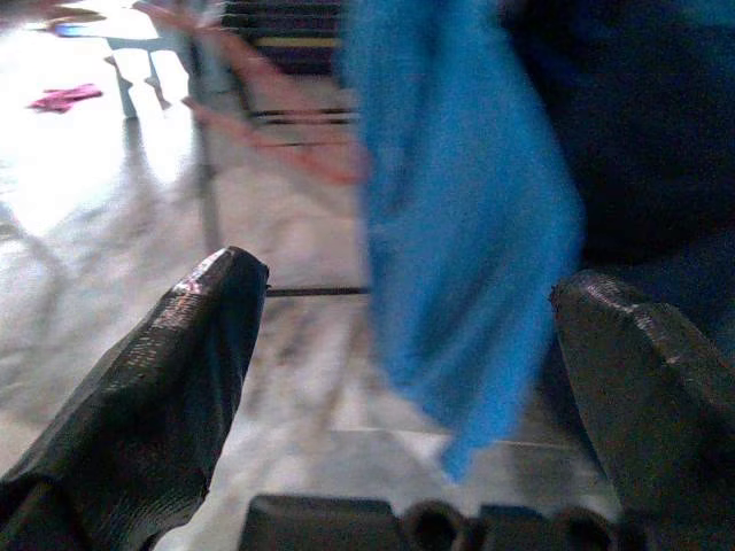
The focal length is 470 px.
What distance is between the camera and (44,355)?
3.157 feet

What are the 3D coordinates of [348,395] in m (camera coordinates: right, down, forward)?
(-0.039, 0.254, 0.978)

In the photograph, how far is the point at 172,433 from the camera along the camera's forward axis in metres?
0.062

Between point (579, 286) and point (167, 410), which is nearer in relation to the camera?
point (167, 410)

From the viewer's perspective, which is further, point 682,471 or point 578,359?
point 578,359

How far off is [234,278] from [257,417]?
909 mm

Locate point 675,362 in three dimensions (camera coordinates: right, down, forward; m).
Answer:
(0.043, 0.012, 0.065)

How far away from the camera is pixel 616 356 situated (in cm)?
7.7

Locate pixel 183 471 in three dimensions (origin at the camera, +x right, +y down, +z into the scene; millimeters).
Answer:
(-26, 28, 67)

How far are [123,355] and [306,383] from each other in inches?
37.50

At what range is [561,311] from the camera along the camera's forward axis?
3.85 inches

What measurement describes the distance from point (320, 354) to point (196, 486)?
98.0cm

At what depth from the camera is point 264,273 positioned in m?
0.102

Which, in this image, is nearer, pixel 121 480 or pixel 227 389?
pixel 121 480

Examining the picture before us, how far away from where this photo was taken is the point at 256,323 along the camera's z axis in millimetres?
97

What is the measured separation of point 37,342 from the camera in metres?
0.981

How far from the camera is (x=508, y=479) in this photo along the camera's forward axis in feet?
2.944

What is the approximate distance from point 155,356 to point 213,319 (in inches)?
0.45

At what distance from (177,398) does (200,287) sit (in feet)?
0.065

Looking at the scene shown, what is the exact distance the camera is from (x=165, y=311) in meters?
0.069

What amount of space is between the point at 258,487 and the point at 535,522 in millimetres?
893
